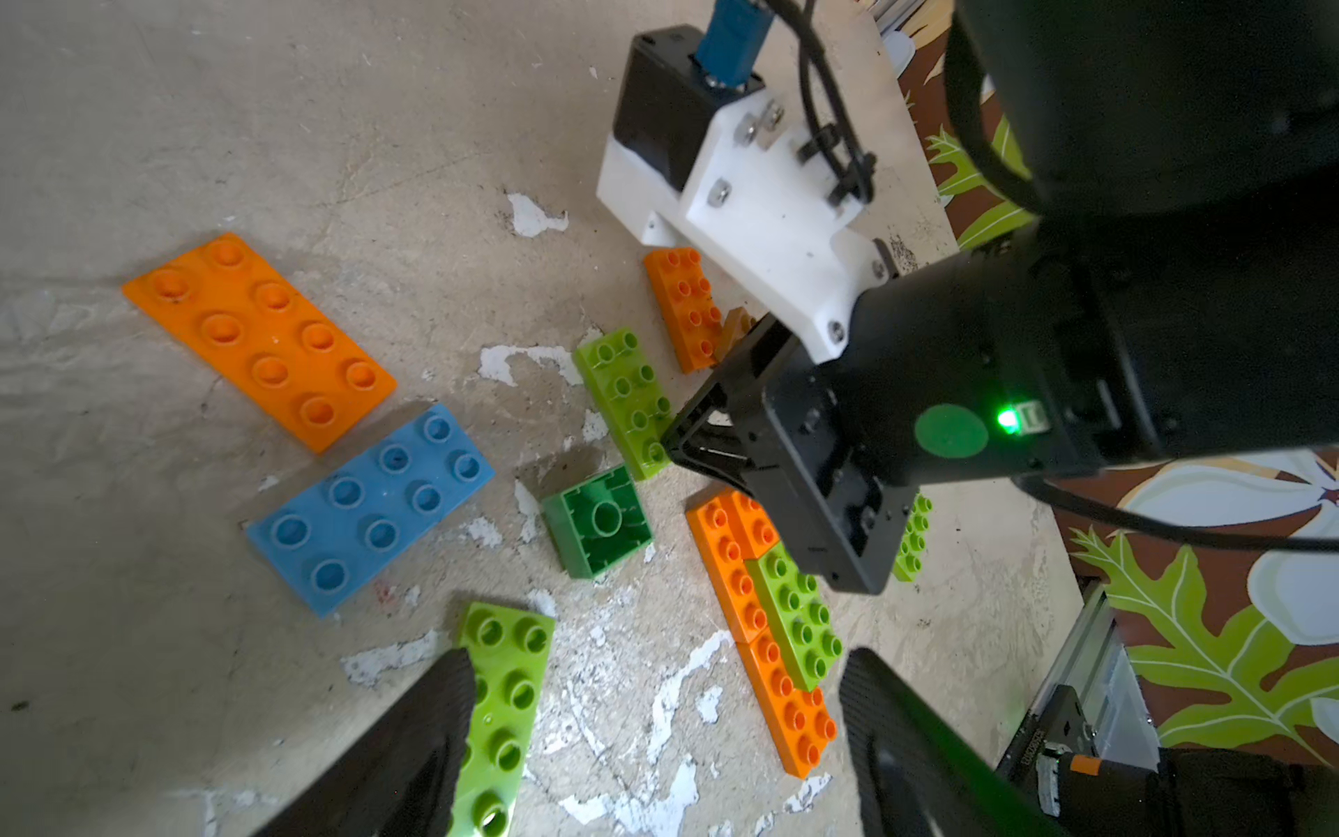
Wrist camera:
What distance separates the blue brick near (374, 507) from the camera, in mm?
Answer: 148 mm
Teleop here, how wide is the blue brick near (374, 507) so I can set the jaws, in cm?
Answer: 3.0 cm
